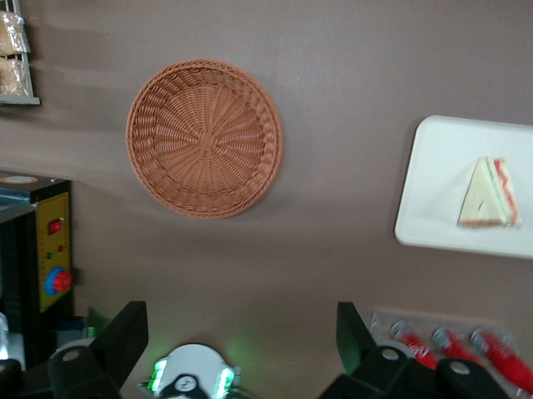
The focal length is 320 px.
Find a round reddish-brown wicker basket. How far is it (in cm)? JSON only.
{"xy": [204, 136], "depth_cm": 63.6}
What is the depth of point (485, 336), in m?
0.723
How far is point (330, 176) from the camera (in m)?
0.667
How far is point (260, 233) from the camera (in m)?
0.701
